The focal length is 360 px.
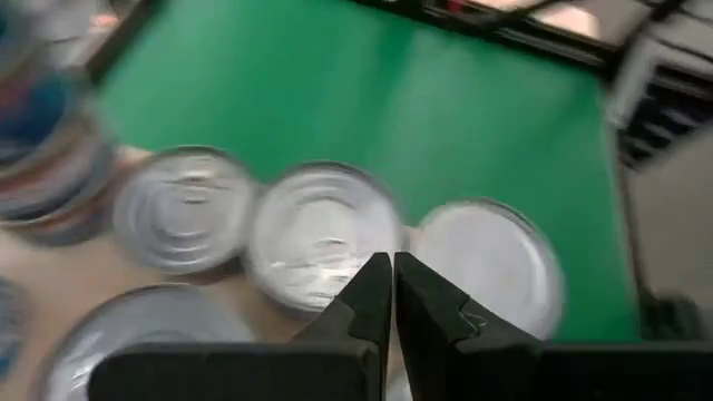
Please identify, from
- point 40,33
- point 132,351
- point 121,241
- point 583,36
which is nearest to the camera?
point 132,351

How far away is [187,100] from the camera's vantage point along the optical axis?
453 millimetres

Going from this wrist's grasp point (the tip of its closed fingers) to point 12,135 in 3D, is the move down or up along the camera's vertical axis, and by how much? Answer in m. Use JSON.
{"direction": "up", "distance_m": 0.048}

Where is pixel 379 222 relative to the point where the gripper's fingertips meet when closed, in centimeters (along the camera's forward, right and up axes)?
(10.0, 0.1, 0.8)

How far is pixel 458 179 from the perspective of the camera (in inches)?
18.57

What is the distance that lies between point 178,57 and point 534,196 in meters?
0.512

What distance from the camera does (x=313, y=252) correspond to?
7.79 inches

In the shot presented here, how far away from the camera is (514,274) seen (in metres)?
0.190

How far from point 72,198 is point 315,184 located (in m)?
0.132

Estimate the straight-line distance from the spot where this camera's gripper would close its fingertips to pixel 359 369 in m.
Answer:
0.075

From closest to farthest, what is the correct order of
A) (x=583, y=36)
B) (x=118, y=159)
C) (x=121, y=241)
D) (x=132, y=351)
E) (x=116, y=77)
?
(x=132, y=351) < (x=121, y=241) < (x=118, y=159) < (x=116, y=77) < (x=583, y=36)

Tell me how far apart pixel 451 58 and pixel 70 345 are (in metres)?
0.579

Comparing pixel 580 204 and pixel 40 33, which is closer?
pixel 40 33

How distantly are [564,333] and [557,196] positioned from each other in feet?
0.596

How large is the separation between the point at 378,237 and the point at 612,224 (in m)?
0.432

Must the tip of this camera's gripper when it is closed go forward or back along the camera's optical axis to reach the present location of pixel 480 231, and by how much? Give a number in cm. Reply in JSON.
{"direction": "forward", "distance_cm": 8.9}

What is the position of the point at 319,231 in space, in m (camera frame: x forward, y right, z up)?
(0.205, -0.023, -0.015)

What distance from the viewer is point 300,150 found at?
1.471ft

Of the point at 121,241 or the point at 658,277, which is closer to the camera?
the point at 121,241

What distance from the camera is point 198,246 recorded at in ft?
0.646

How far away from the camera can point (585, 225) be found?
1.560 ft

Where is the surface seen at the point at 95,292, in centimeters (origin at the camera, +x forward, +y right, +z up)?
(20.6, -15.3, -5.1)

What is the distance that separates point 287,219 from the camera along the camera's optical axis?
0.206 m

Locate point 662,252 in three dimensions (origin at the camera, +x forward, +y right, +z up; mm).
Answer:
(525, 446, -71)

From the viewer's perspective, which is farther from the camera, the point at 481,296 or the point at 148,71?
the point at 148,71

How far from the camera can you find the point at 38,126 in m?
0.159

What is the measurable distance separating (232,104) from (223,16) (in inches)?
6.53
